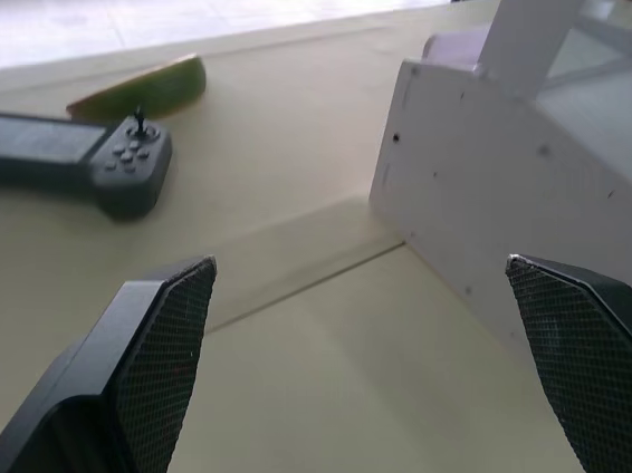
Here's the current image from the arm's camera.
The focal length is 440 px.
Q1. Please report the distance between the lens and the spot at (128, 184). Reply in plain English.
A1. The spot at (128, 184) sits 29.9 centimeters from the camera.

Q2. I want to know how far the spot at (125, 445) is from the camera. Reply in plain English.
A2. The distance from the camera to the spot at (125, 445) comes out to 6.2 centimeters.

Q3. From where this photo was taken, how far away is the spot at (130, 303)? Reply in plain English.
A3. The depth of the spot at (130, 303) is 7.2 centimeters.

Q4. What distance separates the spot at (443, 81) from the spot at (162, 455)? Reply in plain English.
A4. As the crow flies, the spot at (443, 81) to the spot at (162, 455) is 22.0 centimeters.

